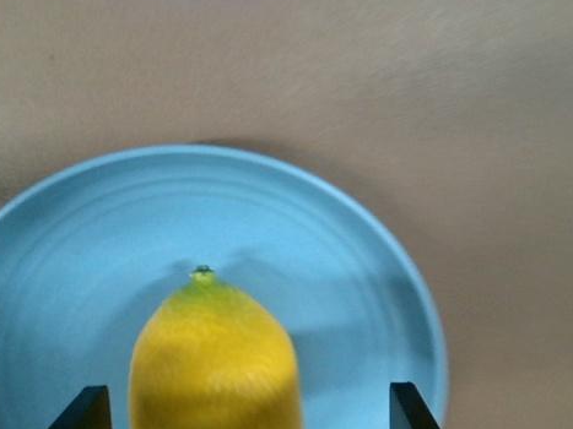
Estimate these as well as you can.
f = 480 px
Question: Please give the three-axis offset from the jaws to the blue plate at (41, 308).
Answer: left 8.5 centimeters / up 2.1 centimeters / forward 2.7 centimeters

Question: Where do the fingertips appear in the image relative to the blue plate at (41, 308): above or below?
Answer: below

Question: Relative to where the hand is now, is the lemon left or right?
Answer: left

